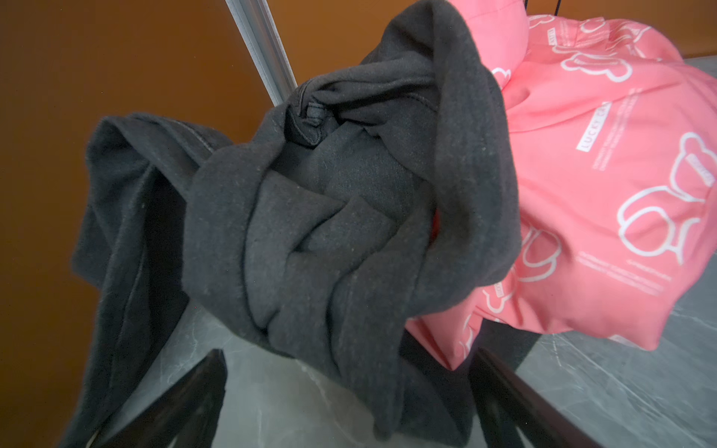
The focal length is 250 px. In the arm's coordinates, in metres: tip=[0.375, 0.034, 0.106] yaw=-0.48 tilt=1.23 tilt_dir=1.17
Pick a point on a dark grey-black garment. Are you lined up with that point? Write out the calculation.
Dark grey-black garment: pixel (302, 251)
Spot straight below the gripper: (349, 365)
Offset right in the picture ≈ -0.012 m
Offset up in the picture ≈ 0.032 m
Picture right, in the arm's axes = (cos(yaw), sin(yaw)) = (cos(-0.48), sin(-0.48)) = (0.887, -0.462)
Picture up, in the arm's axes = (-sin(yaw), cos(yaw)) = (0.462, 0.887)
Move = offset right × picture right + offset up × picture up = -0.012 × (0.887, -0.462) + 0.032 × (0.462, 0.887) = (0.004, 0.034) m
Target = tip + move = (0.375, 0.034) + (0.004, 0.034) = (0.379, 0.068) m
Distance to move = √(0.004² + 0.034²) = 0.034 m
Lined up (within 0.02 m)? 0.034 ≥ 0.02, so no
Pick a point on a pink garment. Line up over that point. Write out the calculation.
Pink garment: pixel (611, 109)
Spot straight below the gripper: (349, 365)
Offset right in the picture ≈ 0.148 m
Offset up in the picture ≈ 0.103 m
Picture right, in the arm's axes = (cos(yaw), sin(yaw)) = (cos(-0.48), sin(-0.48)) = (0.887, -0.462)
Picture up, in the arm's axes = (-sin(yaw), cos(yaw)) = (0.462, 0.887)
Move = offset right × picture right + offset up × picture up = 0.148 × (0.887, -0.462) + 0.103 × (0.462, 0.887) = (0.179, 0.023) m
Target = tip + move = (0.375, 0.034) + (0.179, 0.023) = (0.554, 0.057) m
Distance to move = √(0.179² + 0.023²) = 0.180 m
Already lined up (within 0.02 m)? 0.180 ≥ 0.02, so no
